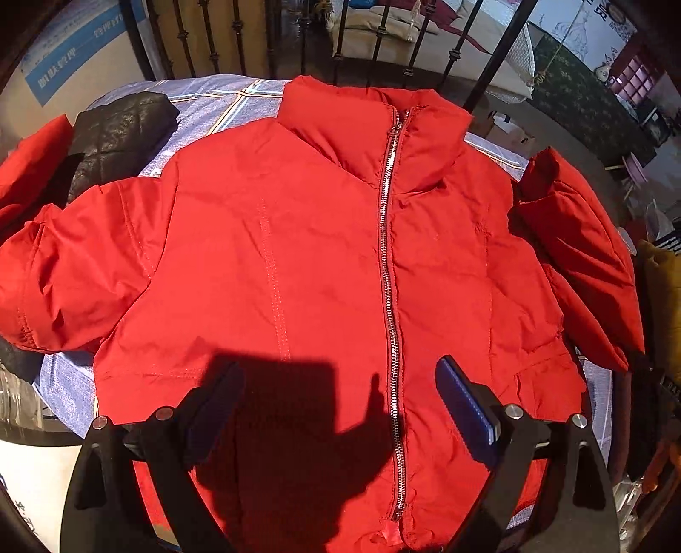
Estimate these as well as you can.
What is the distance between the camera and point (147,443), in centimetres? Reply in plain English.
It's roughly 5.1 centimeters from the lens.

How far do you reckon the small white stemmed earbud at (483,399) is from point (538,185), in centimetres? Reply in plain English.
I can't tell, because I don't see any small white stemmed earbud.

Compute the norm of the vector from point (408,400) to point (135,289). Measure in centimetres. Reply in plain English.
Around 24.5 centimeters, point to point.

